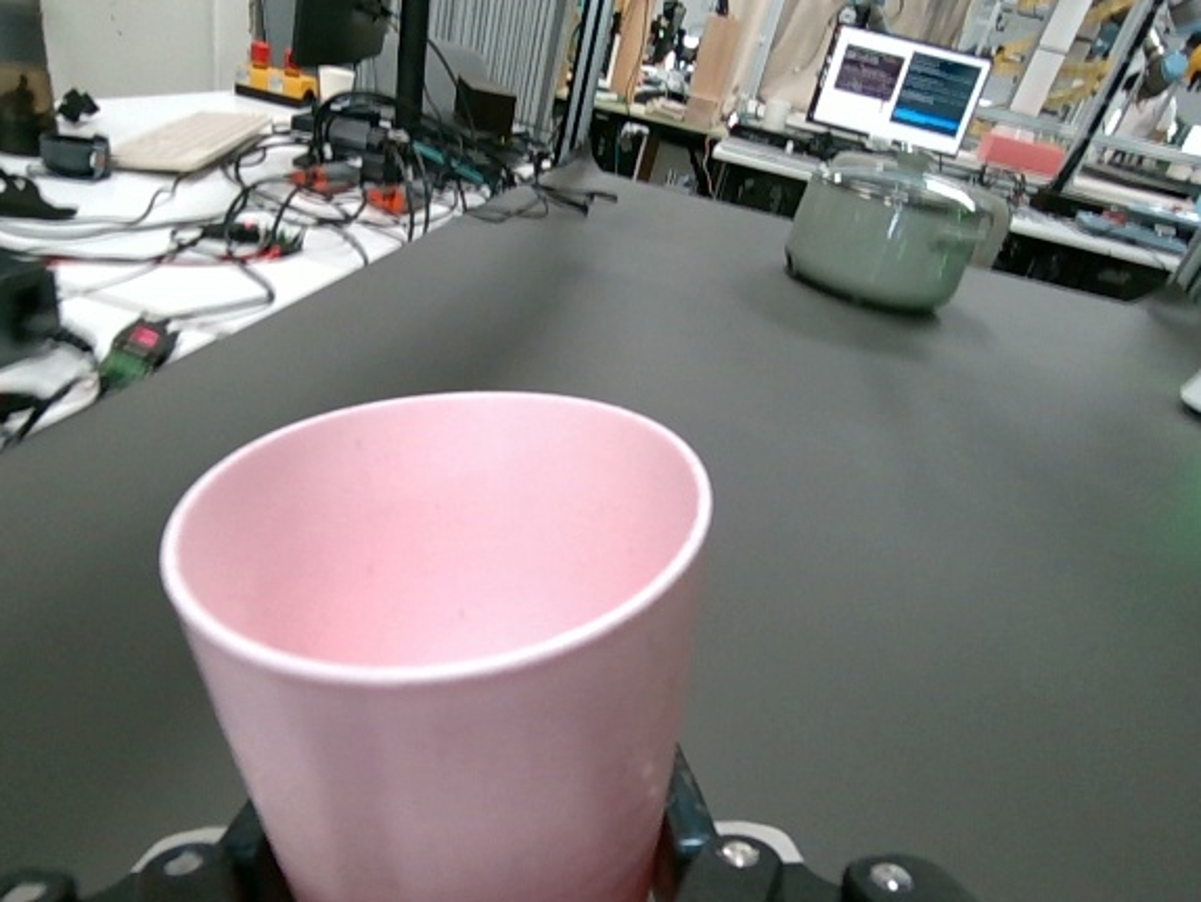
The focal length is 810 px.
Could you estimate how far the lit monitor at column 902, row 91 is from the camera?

2.71 metres

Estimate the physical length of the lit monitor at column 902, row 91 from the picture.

0.51 metres

